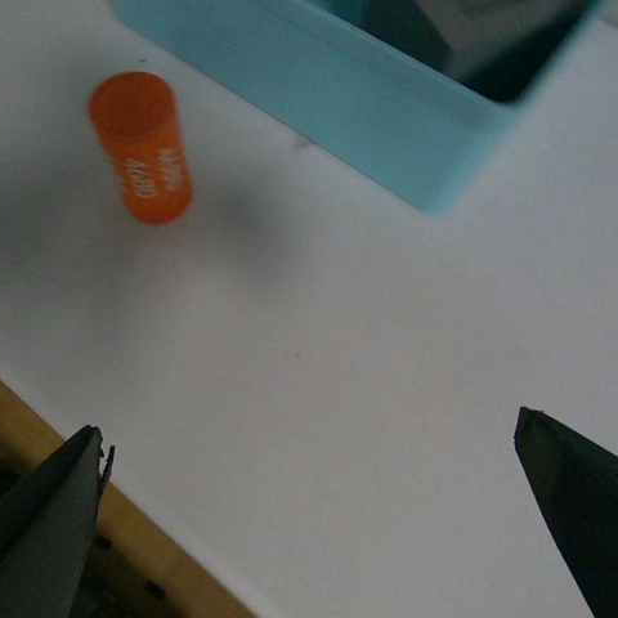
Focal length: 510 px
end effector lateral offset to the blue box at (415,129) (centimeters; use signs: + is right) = 8
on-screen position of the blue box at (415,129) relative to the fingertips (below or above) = above
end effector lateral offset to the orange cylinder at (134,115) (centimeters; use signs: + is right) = -7
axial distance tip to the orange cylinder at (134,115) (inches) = 8
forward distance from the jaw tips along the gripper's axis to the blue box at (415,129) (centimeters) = 21
